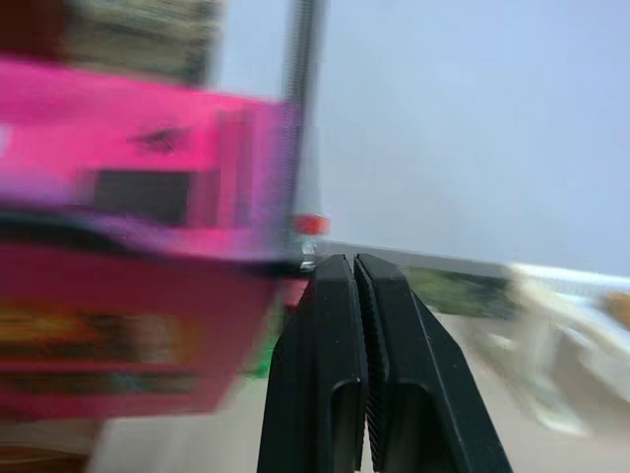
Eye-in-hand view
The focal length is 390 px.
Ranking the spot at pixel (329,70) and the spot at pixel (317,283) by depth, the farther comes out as the spot at pixel (329,70).
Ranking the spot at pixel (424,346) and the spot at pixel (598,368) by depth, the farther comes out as the spot at pixel (598,368).
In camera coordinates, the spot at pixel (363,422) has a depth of 6 centimeters.
